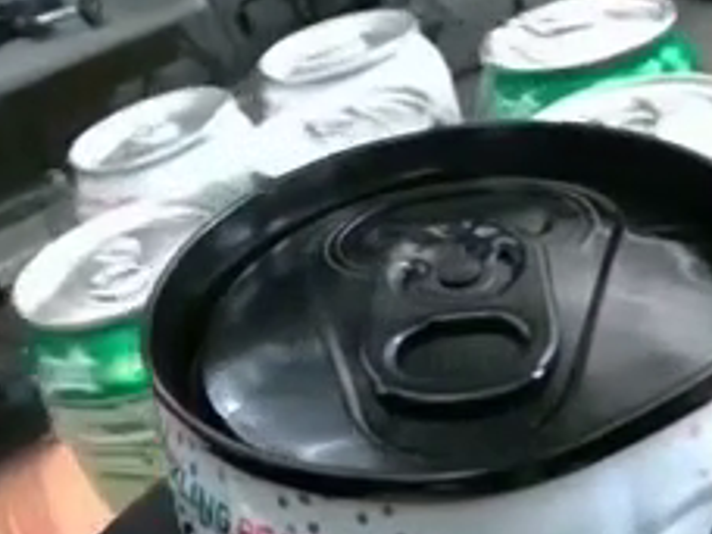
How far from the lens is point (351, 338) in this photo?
8.6 cm

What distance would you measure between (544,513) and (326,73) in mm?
271

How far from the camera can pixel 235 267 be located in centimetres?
9.7

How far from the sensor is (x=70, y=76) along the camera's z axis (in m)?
1.090

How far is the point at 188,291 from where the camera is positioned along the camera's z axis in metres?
0.094

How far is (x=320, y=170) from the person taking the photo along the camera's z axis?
103mm

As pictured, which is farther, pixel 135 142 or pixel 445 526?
pixel 135 142

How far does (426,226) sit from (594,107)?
0.161m

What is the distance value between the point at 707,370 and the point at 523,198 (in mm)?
33

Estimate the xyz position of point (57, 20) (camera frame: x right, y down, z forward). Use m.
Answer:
(-0.326, -0.270, 1.158)

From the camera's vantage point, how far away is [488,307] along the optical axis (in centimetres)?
8.3

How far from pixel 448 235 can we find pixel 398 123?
0.607 ft

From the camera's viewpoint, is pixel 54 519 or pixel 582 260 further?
pixel 54 519

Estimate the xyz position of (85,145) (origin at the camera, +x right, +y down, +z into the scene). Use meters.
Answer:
(-0.088, -0.039, 0.341)

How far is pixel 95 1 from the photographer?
3.750 ft

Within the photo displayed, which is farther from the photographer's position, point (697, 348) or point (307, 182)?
point (307, 182)

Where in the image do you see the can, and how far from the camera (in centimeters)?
(482, 504), 6.9 centimeters

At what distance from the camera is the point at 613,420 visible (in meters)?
0.068
